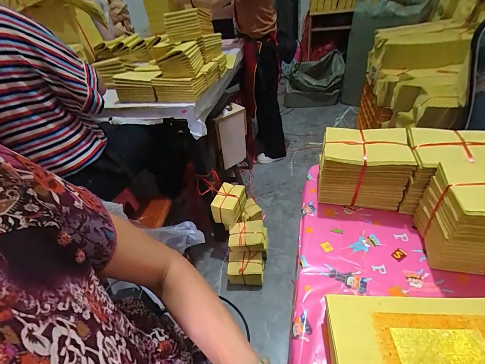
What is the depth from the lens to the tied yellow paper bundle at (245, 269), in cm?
124.1
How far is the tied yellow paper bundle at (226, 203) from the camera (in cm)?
125.0
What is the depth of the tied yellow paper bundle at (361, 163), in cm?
55.0
